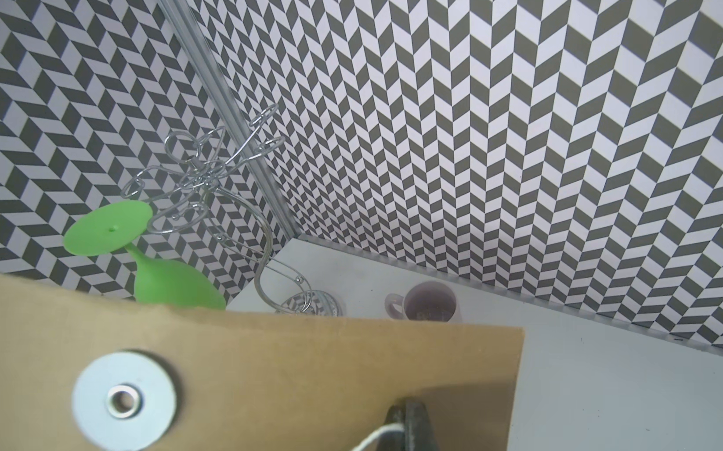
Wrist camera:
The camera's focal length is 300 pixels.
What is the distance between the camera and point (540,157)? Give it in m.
0.370 m
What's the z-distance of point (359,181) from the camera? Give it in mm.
594 mm
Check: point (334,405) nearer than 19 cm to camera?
yes
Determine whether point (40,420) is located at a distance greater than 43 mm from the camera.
yes
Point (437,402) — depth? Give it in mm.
86 mm
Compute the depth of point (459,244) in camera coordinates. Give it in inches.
21.1 in
